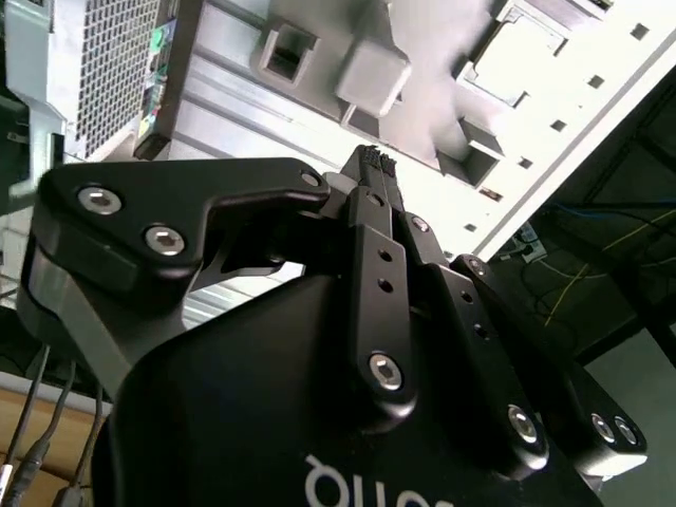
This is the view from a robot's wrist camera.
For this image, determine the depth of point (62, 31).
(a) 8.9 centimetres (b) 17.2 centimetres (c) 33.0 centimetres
(b)
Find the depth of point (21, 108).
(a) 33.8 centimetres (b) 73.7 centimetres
(a)
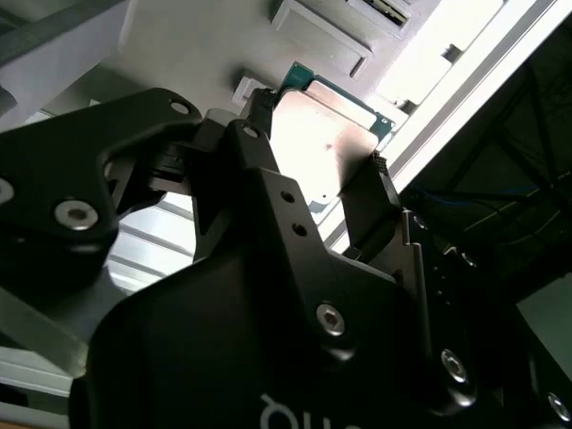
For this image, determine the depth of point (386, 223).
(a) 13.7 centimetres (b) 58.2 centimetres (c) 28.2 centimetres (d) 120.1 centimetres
(a)
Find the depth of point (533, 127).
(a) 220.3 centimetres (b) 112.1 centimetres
(b)
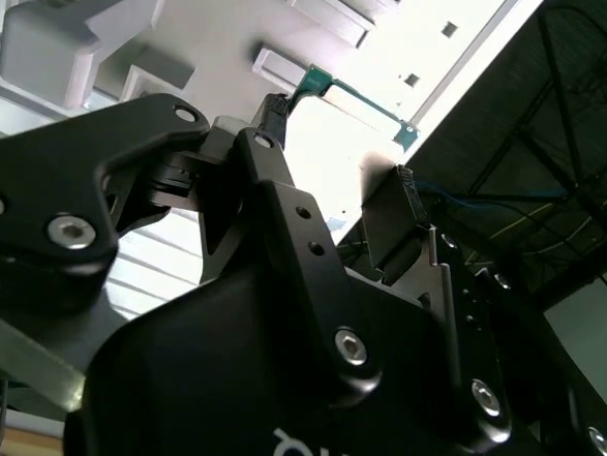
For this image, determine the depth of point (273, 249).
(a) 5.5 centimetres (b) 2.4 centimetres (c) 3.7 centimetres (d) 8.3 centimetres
(d)
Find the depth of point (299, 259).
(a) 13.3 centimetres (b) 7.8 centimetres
(b)
